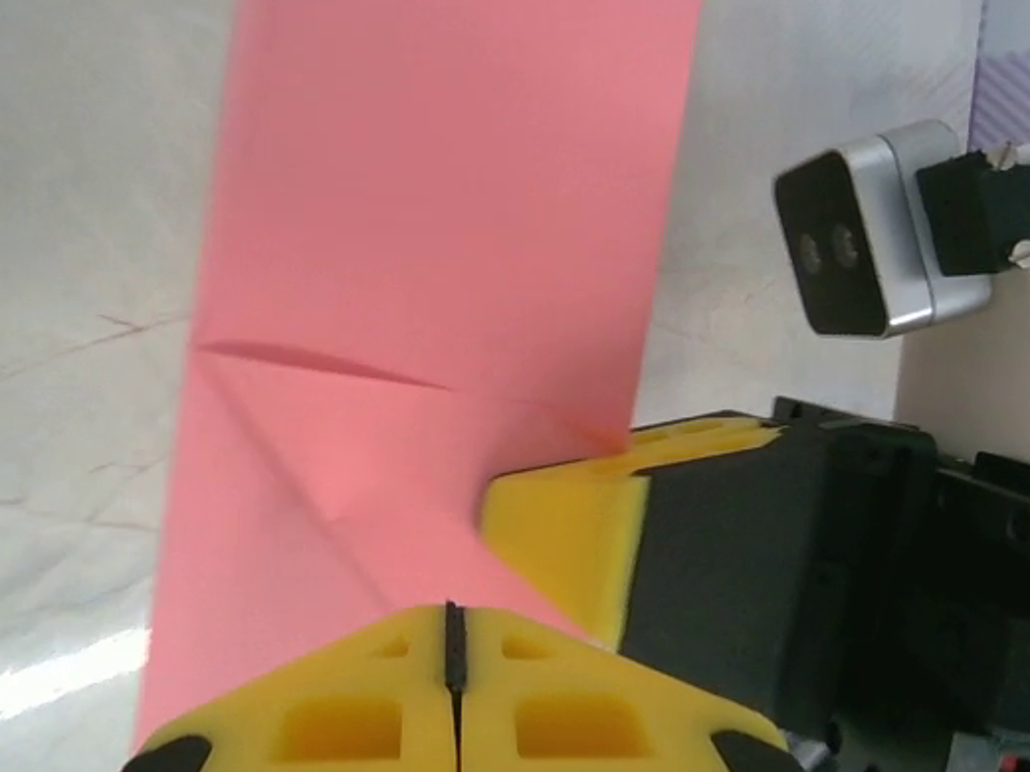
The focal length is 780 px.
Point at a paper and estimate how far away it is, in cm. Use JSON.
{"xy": [494, 319], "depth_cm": 18.1}
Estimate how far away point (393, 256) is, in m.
0.181
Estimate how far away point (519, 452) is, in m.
0.180
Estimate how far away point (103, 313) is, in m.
0.153
